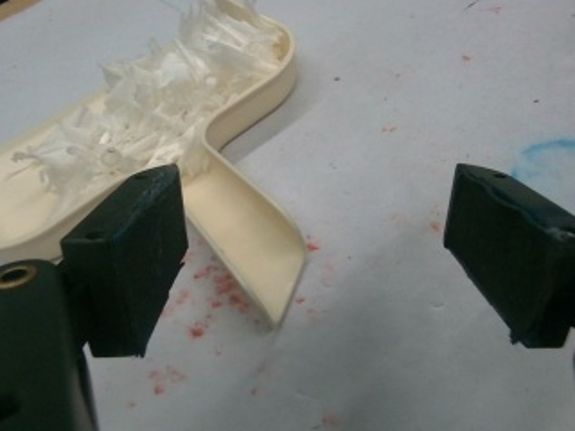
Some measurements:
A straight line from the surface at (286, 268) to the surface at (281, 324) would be 0.021 m long.
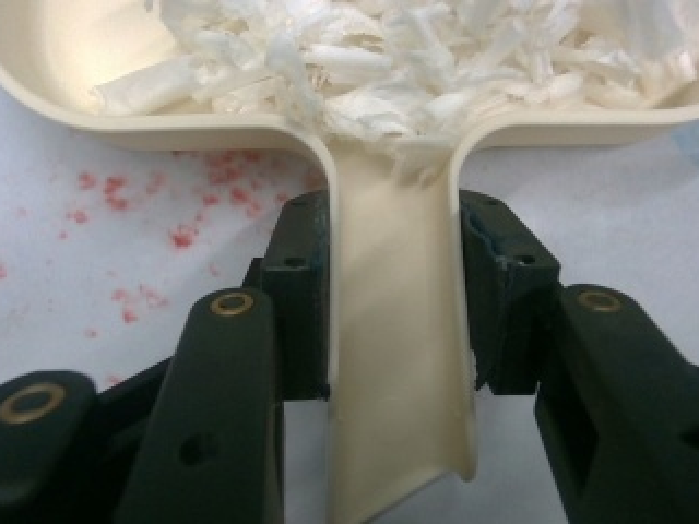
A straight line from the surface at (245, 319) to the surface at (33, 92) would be 0.072 m long.
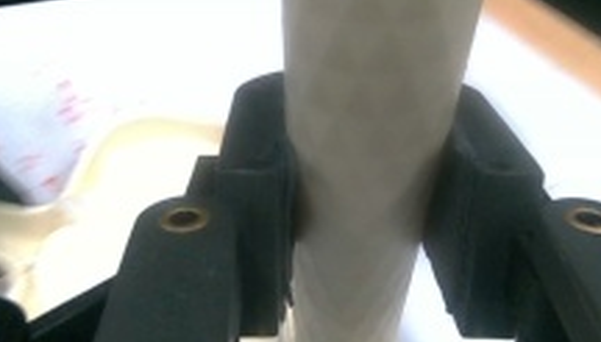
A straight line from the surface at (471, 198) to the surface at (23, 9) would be 0.387 m long.
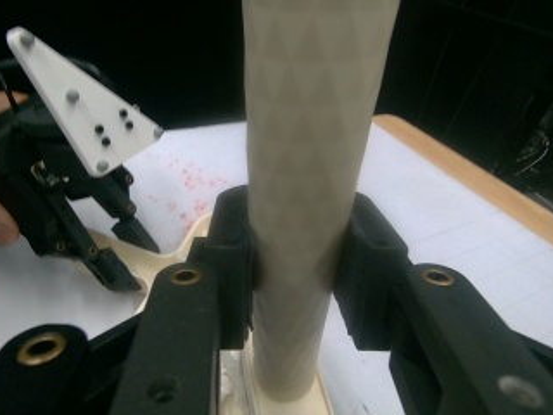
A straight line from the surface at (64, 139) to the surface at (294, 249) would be 0.163 m long.
